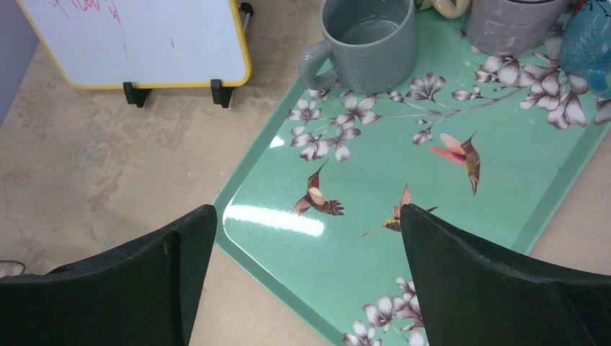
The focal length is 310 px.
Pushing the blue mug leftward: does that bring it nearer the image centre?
yes
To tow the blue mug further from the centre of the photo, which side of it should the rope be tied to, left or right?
right
